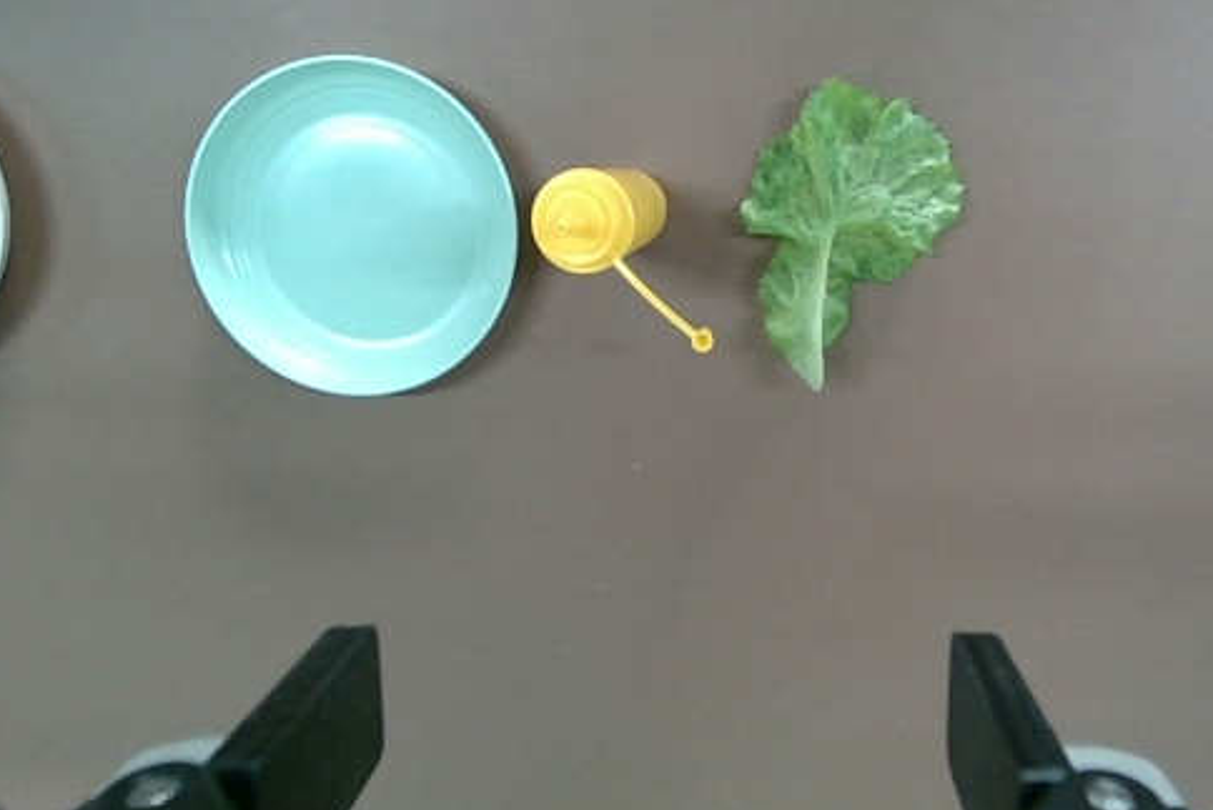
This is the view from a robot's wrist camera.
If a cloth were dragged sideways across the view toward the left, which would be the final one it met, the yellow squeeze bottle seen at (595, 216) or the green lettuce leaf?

The yellow squeeze bottle

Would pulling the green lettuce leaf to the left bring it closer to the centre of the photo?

Yes

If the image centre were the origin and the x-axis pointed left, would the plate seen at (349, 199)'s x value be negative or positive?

Positive

